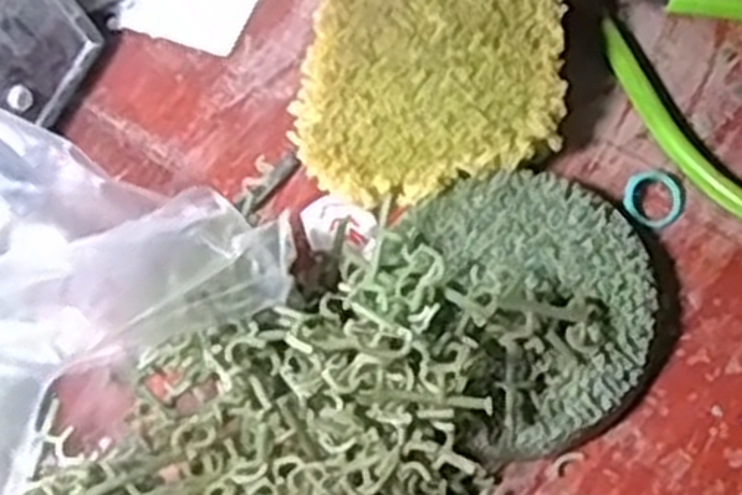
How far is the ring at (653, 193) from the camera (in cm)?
40.8
